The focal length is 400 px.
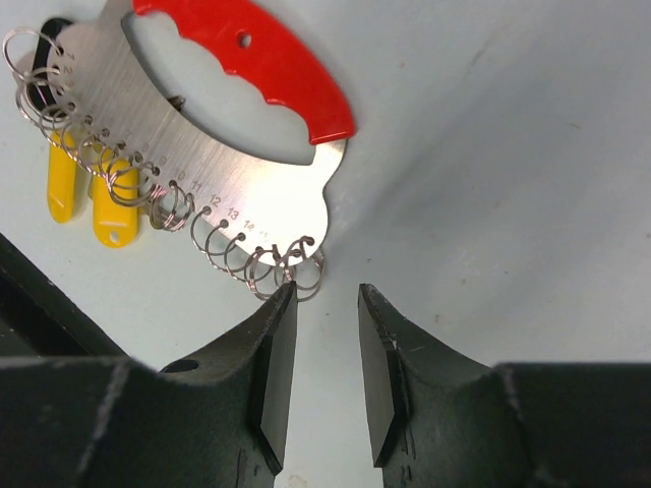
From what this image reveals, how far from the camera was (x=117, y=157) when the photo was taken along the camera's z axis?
19.1cm

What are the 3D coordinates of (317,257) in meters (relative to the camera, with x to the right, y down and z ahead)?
(-0.006, 0.005, 0.187)

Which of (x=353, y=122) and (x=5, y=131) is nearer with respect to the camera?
(x=353, y=122)

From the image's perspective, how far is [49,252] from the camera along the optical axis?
218 mm

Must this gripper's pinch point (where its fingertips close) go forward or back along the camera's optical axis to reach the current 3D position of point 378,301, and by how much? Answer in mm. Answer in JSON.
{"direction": "back", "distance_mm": 28}

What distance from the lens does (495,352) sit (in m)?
0.18

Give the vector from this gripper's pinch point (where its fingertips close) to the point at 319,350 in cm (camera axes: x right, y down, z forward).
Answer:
(-0.4, 3.4, 4.7)

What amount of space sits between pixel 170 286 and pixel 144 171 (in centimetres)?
5.9

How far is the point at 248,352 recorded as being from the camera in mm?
84

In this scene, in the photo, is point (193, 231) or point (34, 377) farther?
point (193, 231)

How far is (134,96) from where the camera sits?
188 mm

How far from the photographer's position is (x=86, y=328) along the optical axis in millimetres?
225

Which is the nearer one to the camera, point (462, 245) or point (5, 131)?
point (462, 245)

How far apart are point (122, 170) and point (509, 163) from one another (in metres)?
0.17

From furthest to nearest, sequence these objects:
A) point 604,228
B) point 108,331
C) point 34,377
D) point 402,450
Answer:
point 108,331
point 604,228
point 402,450
point 34,377

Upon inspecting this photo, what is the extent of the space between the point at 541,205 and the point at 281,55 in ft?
0.41

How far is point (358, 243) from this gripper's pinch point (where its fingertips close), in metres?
0.04

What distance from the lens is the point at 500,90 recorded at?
0.16m

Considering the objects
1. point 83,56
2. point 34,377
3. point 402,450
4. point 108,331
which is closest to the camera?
point 34,377

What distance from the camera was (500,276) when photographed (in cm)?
17.2

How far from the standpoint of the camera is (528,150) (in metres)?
0.16

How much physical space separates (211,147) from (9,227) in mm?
133

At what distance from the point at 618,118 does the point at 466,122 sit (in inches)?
2.23

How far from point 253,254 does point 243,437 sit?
133 millimetres

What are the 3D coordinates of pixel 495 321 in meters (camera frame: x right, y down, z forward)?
(0.074, 0.034, 0.177)

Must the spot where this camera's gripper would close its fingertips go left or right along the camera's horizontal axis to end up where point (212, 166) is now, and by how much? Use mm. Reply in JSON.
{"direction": "left", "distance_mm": 54}

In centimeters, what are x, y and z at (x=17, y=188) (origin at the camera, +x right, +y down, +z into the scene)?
(-17.0, -3.1, 21.3)
